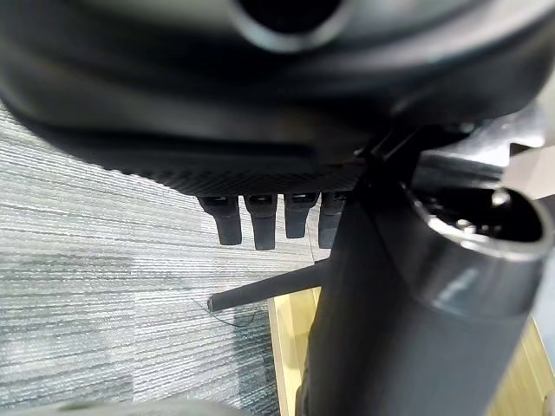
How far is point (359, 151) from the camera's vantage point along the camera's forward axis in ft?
0.216

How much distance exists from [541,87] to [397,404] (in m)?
0.073

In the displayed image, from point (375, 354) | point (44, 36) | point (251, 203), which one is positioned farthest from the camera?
point (251, 203)

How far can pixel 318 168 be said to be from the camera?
0.243 feet

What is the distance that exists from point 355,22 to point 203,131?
0.117 feet

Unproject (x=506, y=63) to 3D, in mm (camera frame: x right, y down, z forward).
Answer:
(38, -27, 45)

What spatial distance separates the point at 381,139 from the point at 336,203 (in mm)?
56

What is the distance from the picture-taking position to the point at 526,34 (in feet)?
0.134

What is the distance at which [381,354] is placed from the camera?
6.1 cm

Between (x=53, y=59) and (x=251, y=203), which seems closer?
(x=53, y=59)

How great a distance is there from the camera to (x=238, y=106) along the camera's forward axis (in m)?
0.052

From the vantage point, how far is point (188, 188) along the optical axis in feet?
0.288

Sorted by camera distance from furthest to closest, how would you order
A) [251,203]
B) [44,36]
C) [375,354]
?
[251,203]
[375,354]
[44,36]

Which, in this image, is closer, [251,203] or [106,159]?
[106,159]

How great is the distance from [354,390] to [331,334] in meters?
0.014

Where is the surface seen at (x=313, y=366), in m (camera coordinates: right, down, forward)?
(0.008, 0.047, 0.083)

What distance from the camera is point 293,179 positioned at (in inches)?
3.24

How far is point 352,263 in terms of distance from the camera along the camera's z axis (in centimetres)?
6.7

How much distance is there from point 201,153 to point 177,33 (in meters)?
0.027

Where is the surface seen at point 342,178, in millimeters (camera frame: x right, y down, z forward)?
(17, -13, 83)

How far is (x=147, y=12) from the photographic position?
1.51 inches

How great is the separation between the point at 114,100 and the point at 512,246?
0.079 m

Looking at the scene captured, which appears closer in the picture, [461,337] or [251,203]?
[461,337]
